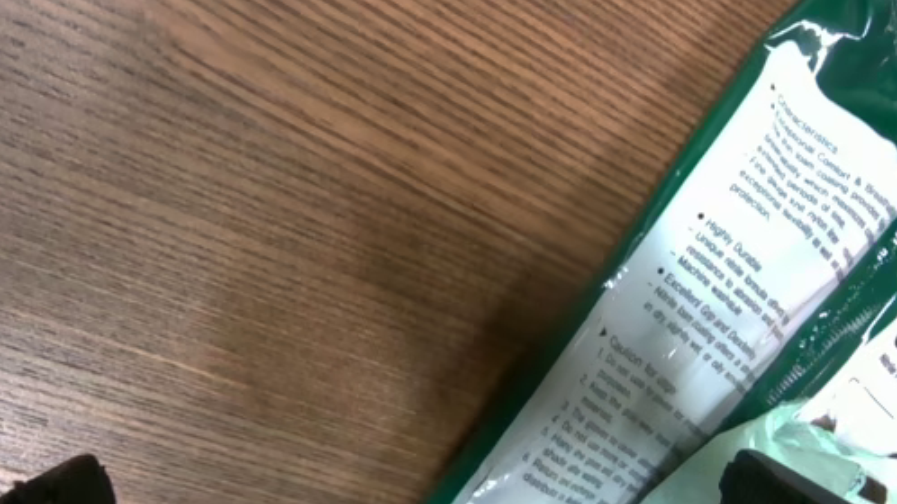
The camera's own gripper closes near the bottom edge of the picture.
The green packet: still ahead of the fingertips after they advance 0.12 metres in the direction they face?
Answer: No.
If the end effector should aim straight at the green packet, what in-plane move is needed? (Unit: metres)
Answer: 0.098 metres right; 0.016 metres up.
